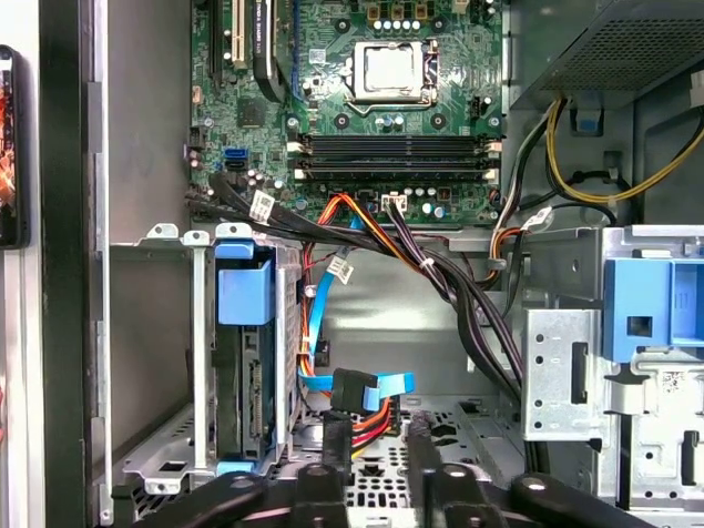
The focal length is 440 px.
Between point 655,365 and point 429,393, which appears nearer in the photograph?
point 655,365

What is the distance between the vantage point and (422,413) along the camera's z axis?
34.5cm

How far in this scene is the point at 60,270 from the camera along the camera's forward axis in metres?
0.192

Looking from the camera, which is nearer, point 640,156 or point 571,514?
point 571,514

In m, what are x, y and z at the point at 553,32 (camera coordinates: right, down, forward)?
(0.124, -0.142, 0.269)

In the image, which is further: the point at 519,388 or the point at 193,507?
the point at 519,388

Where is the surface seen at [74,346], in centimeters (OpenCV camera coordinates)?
(-12.3, 3.7, 19.3)

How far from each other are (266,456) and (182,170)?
0.222 meters

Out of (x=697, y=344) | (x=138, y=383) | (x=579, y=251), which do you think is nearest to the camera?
(x=697, y=344)

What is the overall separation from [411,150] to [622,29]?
149 millimetres

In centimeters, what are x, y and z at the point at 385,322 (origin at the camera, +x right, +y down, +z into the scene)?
(2.8, 4.8, 36.4)

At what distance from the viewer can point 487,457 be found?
26.0cm

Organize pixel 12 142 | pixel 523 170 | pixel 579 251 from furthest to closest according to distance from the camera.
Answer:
1. pixel 12 142
2. pixel 523 170
3. pixel 579 251

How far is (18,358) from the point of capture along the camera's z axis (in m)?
0.376

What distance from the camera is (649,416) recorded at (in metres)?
0.199

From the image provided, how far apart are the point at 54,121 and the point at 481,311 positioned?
0.245 meters

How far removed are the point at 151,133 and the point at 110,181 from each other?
6.2cm

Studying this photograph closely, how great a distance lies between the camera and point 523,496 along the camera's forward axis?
102 millimetres

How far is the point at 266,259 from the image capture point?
22.1 cm

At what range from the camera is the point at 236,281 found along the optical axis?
0.207 metres

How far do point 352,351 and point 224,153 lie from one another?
0.188 metres

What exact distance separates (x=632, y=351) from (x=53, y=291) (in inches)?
10.08

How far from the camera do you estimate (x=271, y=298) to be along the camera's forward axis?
0.219 meters
